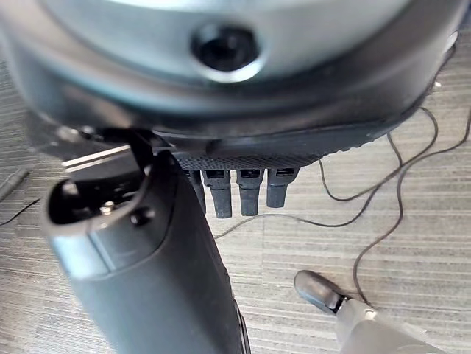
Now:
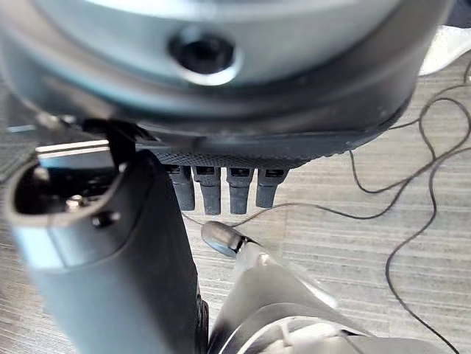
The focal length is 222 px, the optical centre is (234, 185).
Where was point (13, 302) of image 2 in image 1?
[8, 323]
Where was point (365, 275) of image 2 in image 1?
[339, 281]
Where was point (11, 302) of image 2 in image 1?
[6, 322]
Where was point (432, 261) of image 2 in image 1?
[402, 264]
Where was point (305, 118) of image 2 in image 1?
on the gripper
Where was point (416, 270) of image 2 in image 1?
[387, 274]
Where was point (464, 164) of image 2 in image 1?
[430, 168]
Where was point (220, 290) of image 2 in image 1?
hidden
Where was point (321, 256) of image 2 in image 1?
[298, 264]
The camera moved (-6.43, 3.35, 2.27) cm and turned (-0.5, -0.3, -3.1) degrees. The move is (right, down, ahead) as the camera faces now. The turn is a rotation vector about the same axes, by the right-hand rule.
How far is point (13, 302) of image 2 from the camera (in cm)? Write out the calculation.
In image 1: (8, 323)
Lens distortion: small
With the camera's turn undone = (8, 323) rotated by (0.5, 0.3, 3.1) degrees = (5, 307)
Parallax in x = 5 - 13 = -8 px, too small to triangulate
Estimated depth ≈ 81.8 cm
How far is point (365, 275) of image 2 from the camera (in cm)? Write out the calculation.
In image 1: (339, 281)
Lens distortion: small
With the camera's turn undone = (339, 281) rotated by (0.5, 0.3, 3.1) degrees = (335, 284)
Parallax in x = 335 - 365 = -30 px
Pixels from centre = 335 - 234 = 101 px
Depth = (focal length · move right - pixels from centre · move ahead) / parallax = (222 · (-6.43) - 101 · 2.27) / (-30) = (-1427.46 - 229.27) / (-30) = -1656.73 / (-30) = 55.2 cm
